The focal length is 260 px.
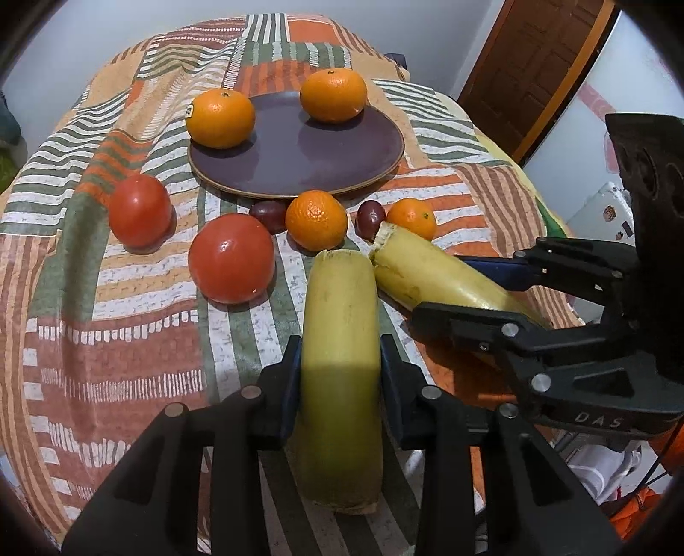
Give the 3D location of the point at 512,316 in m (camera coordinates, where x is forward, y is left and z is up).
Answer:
(0.089, -0.068, -0.016)

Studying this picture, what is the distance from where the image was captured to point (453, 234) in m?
0.183

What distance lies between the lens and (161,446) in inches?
1.83

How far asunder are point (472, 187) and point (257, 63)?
37.5 centimetres

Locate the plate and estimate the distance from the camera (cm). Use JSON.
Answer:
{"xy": [295, 171], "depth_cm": 19.3}

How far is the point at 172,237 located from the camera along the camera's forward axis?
0.494 ft

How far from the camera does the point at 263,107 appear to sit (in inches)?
9.11

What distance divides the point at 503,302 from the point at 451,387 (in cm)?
5.2

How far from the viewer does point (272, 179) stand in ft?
0.596

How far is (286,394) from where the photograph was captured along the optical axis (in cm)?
7.9

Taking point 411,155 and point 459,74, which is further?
point 459,74

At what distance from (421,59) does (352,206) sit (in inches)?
76.55

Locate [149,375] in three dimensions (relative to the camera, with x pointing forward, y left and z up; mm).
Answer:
(104, 102, -53)

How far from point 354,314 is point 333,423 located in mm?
43

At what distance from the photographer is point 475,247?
182 mm

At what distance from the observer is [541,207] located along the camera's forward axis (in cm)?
27.6

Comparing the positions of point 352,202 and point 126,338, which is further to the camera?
point 352,202

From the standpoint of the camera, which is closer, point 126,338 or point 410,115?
point 126,338
